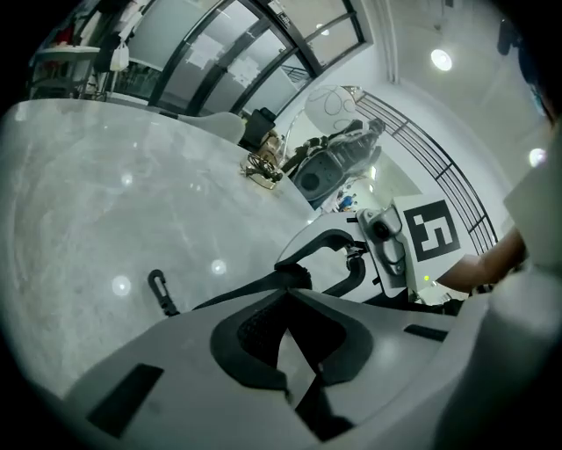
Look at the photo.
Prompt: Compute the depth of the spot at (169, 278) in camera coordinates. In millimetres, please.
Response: about 107 millimetres

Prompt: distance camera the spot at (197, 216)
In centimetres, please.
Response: about 17.6 centimetres

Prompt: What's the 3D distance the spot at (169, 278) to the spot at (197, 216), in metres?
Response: about 0.097 metres

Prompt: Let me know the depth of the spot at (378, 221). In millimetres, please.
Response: about 115 millimetres

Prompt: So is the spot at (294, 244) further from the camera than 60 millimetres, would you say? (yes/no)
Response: yes

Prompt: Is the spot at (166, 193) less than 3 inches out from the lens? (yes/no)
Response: no

